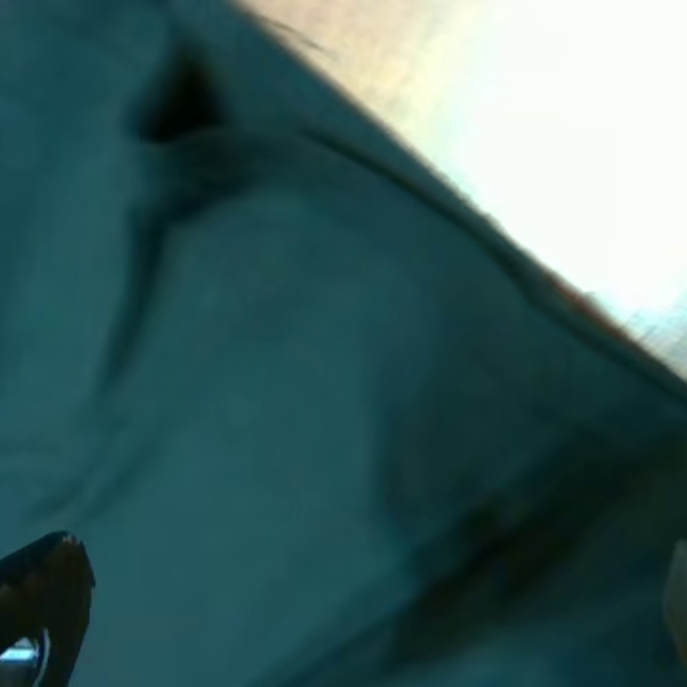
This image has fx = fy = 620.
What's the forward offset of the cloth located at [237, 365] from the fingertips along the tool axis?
0.090 metres more.
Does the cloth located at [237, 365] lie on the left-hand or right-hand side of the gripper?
Left, judging by the image.
